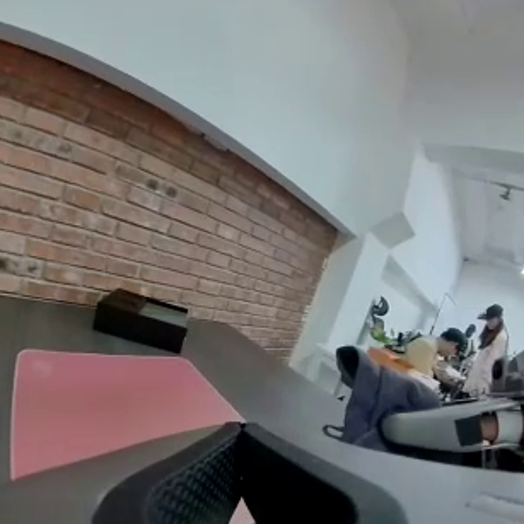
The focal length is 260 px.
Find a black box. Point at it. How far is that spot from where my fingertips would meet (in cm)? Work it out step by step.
Where the fingertips would meet: at (253, 419), depth ≈ 11.0 cm
Black box: at (140, 318), depth ≈ 64.9 cm
Ahead = object depth - fingertip depth = 64.9 - 11.0 = 53.9 cm
Right of the fingertips ≈ -25.7 cm
Down from the fingertips ≈ -0.8 cm
Straight-line distance = √(ahead² + right² + down²) = √(53.9² + (-25.7)² + (-0.8)²) = 59.7 cm
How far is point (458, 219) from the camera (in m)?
3.178
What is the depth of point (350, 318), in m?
1.535
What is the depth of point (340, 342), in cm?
154.9
